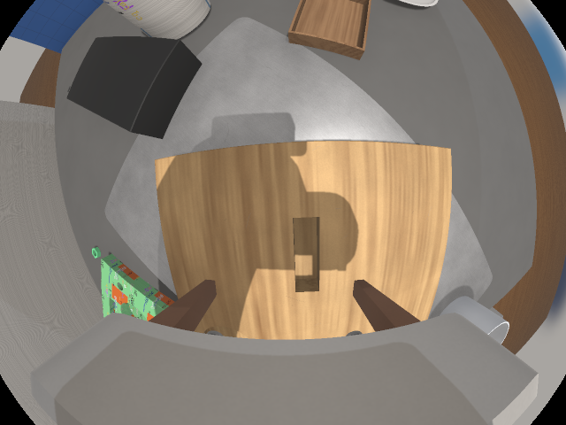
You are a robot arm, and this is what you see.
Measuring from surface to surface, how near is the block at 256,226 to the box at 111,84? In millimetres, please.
30
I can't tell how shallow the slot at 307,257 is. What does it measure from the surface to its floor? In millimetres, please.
19
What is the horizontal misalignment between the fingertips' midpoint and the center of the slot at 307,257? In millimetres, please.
16
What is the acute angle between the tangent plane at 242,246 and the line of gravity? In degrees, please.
90
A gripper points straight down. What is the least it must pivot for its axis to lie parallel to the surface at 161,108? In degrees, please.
0
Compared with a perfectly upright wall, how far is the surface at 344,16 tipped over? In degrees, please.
90
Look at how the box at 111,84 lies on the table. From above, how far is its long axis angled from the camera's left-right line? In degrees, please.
28
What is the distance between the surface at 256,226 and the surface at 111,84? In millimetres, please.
176
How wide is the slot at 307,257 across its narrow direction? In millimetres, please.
16
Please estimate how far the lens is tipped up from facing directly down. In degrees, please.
11
